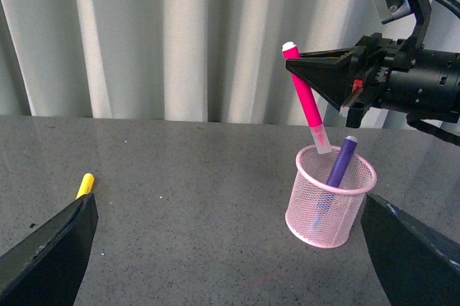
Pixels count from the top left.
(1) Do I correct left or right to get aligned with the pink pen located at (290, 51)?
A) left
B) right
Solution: B)
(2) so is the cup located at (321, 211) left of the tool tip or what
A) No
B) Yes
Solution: A)
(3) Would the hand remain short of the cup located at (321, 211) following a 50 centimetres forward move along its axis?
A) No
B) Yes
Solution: A)
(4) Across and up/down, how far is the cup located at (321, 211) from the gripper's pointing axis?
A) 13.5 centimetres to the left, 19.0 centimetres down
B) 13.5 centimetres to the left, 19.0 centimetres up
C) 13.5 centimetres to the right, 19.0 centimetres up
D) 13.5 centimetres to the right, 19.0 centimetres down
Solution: D)
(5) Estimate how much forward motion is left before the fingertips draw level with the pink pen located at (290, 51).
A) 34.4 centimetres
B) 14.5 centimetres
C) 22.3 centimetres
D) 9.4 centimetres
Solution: C)
